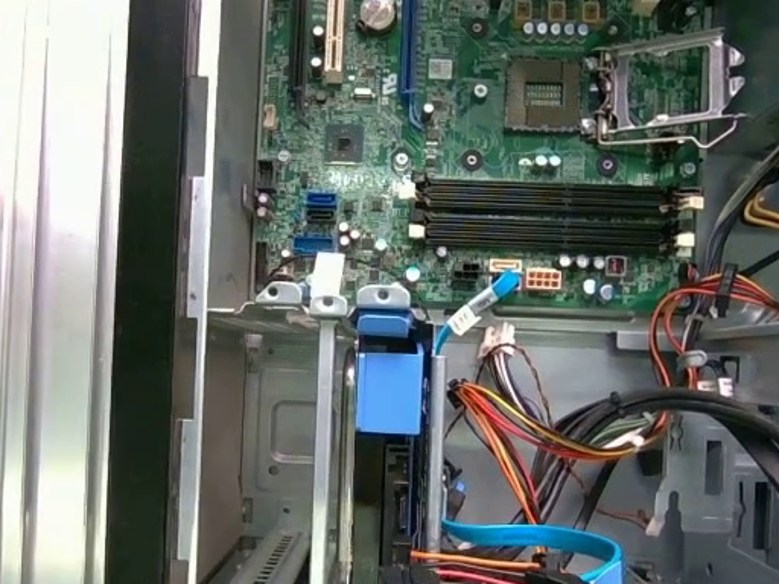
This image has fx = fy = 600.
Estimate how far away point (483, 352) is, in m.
0.338
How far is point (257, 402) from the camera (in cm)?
35.5
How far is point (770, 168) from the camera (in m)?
0.314
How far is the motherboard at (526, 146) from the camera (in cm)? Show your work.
Actual span ≈ 24.6 cm
Edges: (260, 134), (699, 154)
Span in the image = √((699 - 260)² + (154 - 134)²) = 439 px
Depth = focal length × actual span / span in the image = 600 × 24.6 / 439 = 33.6 cm
